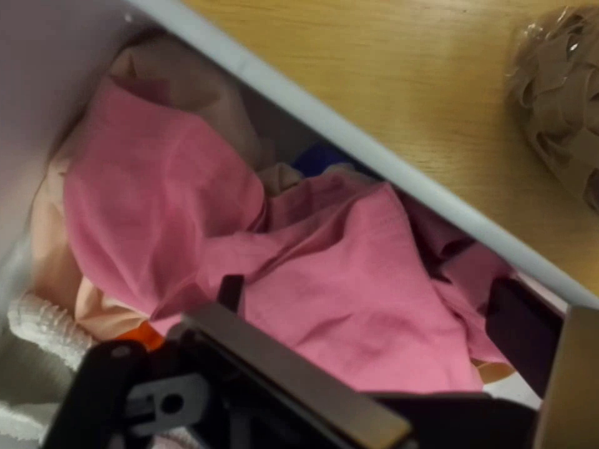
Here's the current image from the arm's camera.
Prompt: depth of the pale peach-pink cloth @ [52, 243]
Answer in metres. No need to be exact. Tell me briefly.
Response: Its depth is about 0.23 m.

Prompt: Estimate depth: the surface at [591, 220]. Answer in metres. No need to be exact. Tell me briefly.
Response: The surface at [591, 220] sits about 0.29 m away.

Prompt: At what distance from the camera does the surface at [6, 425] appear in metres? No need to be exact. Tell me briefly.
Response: Estimated at 0.22 m.

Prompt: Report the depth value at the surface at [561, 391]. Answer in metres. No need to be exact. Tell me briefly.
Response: 0.09 m, roughly.

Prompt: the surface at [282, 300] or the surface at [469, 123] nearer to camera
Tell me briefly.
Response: The surface at [282, 300], by the look of it.

